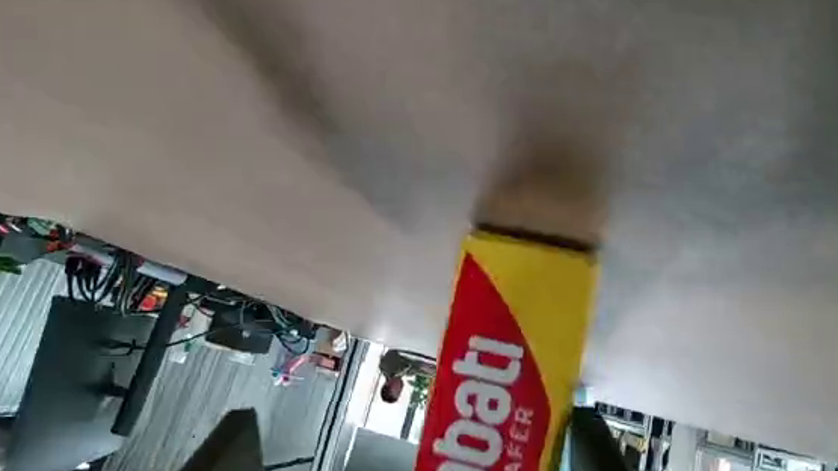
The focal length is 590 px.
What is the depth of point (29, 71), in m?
0.138
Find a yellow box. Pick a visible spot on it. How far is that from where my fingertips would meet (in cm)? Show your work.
Where the fingertips would meet: at (418, 415), depth ≈ 15.6 cm
Yellow box: at (511, 355), depth ≈ 13.6 cm
Forward = object depth − fingertip depth = 13.6 − 15.6 = -2.0 cm
Right of the fingertips ≈ 2.3 cm
Down from the fingertips ≈ -2.1 cm
Distance = √(forward² + right² + down²) = √((-2.0)² + 2.3² + (-2.1)²) = 3.7 cm
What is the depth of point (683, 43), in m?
0.065
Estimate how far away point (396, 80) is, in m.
0.092
